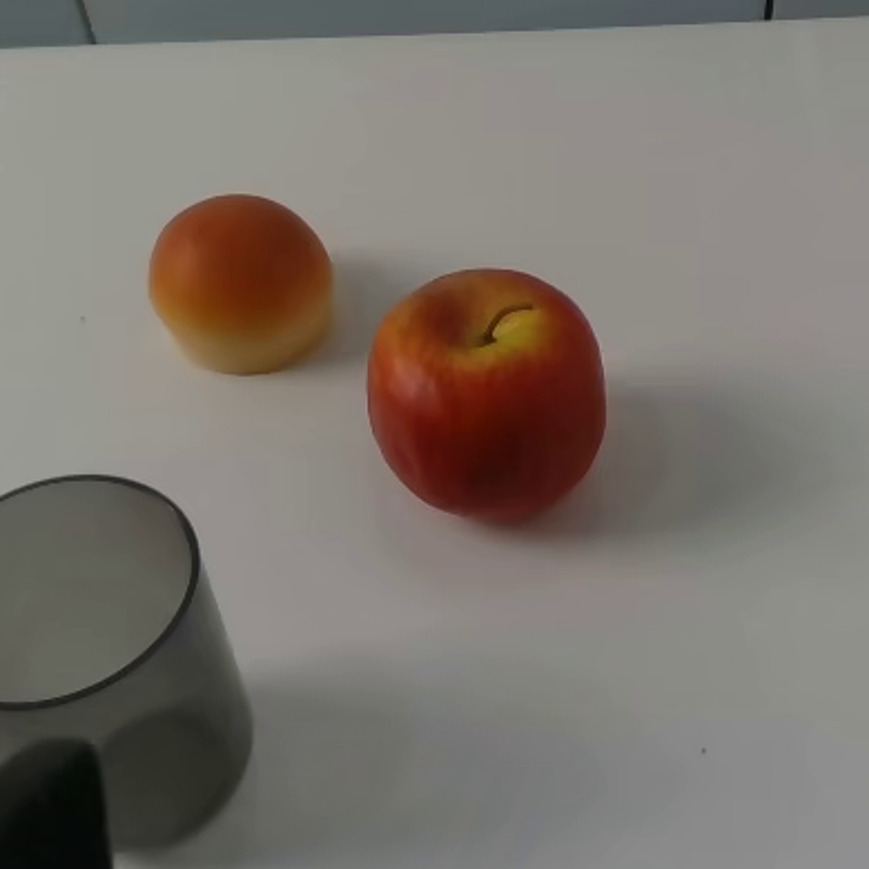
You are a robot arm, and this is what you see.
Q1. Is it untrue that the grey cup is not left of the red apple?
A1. yes

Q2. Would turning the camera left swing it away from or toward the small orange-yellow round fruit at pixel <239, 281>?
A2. toward

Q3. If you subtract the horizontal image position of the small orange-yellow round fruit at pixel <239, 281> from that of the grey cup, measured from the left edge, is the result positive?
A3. no

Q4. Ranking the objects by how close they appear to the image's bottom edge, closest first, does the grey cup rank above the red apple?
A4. yes

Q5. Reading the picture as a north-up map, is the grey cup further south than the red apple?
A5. yes

